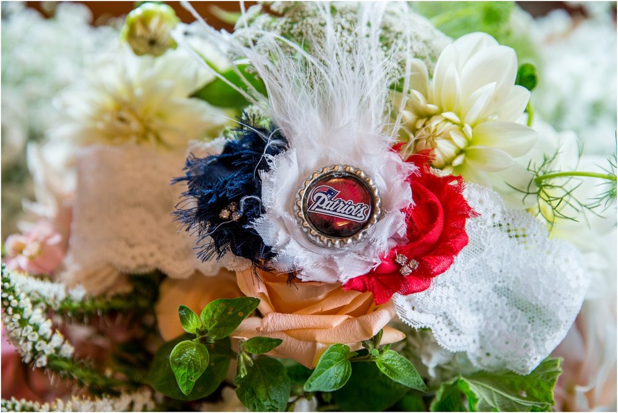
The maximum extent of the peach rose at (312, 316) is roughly 63 millimetres.
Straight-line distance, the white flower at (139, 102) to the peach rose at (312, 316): 134 millimetres.
